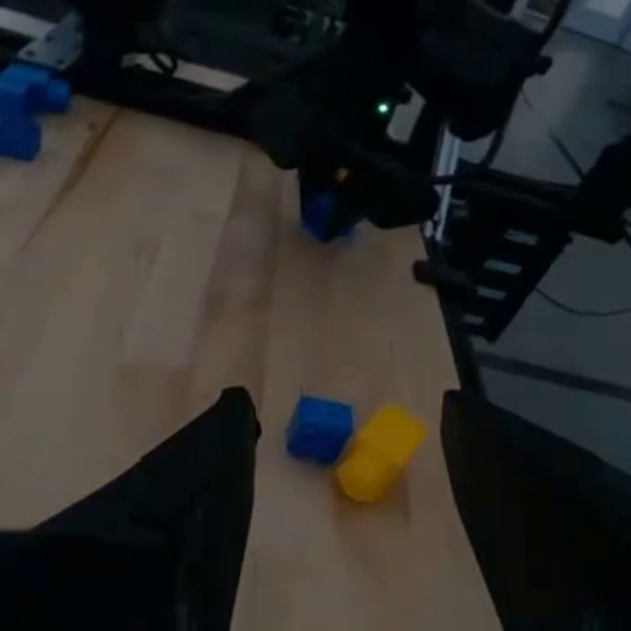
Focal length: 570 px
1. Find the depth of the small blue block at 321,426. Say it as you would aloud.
thirteen inches
